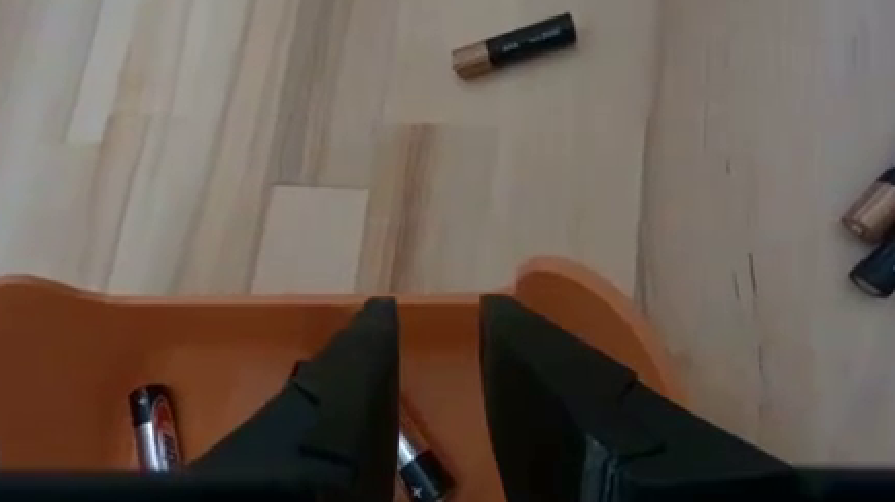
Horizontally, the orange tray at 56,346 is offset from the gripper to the left.
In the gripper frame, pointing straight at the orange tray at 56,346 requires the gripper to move down.
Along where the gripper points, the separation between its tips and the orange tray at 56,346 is 0.09 meters.
